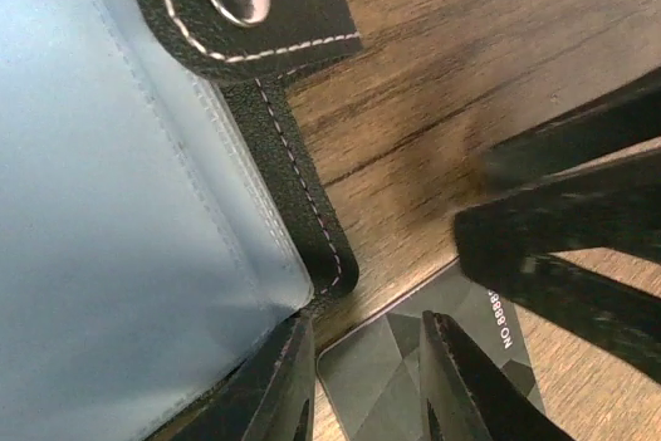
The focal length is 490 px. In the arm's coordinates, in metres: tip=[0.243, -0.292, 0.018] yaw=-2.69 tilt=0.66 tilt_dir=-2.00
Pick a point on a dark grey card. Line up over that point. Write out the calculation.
Dark grey card: pixel (368, 370)
Going straight down, the gripper lands at: (343, 330)
Gap right in the picture ≈ 0.006 m
Gap up in the picture ≈ -0.011 m
Picture right, in the arm's axes = (cos(yaw), sin(yaw)) = (cos(-2.69), sin(-2.69)) = (-0.900, -0.436)
Picture up, in the arm's axes = (-sin(yaw), cos(yaw)) = (0.436, -0.900)
Move = gap right × picture right + gap up × picture up = 0.006 × (-0.900, -0.436) + (-0.011) × (0.436, -0.900) = (-0.010, 0.007) m
Goal = tip + move = (0.243, -0.292) + (-0.010, 0.007) = (0.233, -0.285) m
Distance to move = √((-0.010)² + 0.007²) = 0.012 m
Lined up to begin with (within 0.02 m)? 0.012 < 0.02, so yes
